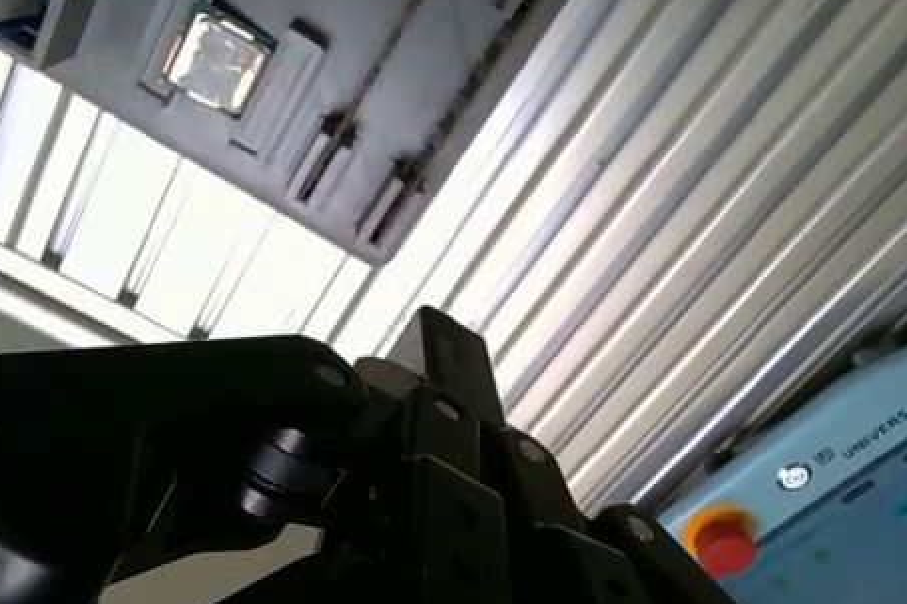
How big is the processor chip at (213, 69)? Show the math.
Physical size ≈ 3.5 cm
Opposite edges: (198, 100), (237, 22)
Size in the image = sqrt((237 - 198)^2 + (100 - 22)^2) = 87 px
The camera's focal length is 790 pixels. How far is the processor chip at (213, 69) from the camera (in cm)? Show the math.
Depth = focal length * physical size / size in the image = 790 * 3.5 / 87 = 31.8 cm
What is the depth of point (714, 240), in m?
0.373
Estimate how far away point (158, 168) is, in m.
0.358
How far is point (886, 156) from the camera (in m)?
0.351
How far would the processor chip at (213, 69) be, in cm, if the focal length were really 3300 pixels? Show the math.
Depth = focal length * physical size / size in the image = 3300 * 3.5 / 87 = 132.8 cm
